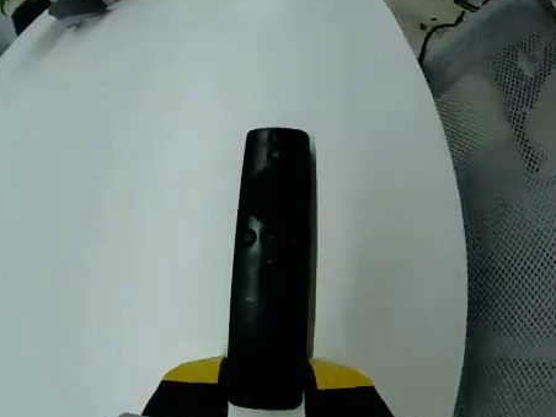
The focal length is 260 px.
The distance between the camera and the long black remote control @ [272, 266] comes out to 4.6 in.
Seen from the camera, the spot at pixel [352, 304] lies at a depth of 5.1 in.
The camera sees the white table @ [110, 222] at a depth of 5.7 in.
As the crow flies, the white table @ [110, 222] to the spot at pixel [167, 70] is 5.5 in.
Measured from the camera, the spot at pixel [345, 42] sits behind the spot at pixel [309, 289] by 3.4 in.
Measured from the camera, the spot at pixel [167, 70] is 7.6 in away.
